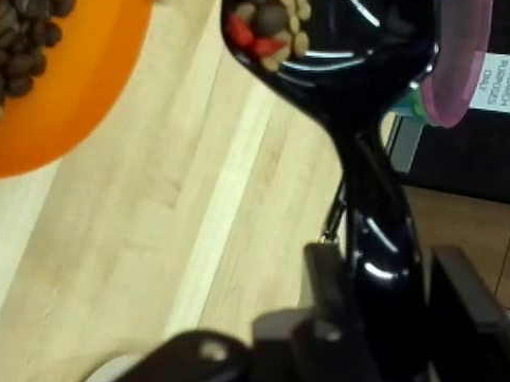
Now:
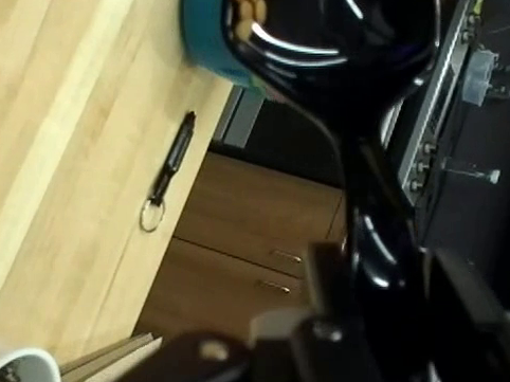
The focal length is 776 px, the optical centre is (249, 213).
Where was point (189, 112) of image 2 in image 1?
hidden
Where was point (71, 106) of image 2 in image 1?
[245, 154]
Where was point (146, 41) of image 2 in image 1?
hidden
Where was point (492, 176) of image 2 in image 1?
out of view
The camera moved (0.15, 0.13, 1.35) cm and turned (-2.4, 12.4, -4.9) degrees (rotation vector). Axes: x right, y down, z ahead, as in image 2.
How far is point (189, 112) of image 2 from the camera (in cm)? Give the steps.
Same point in image 1: hidden, so can't triangulate
Estimated depth ≈ 50.8 cm
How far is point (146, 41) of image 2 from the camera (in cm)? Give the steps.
Same point in image 1: hidden, so can't triangulate
Estimated depth ≈ 42.8 cm
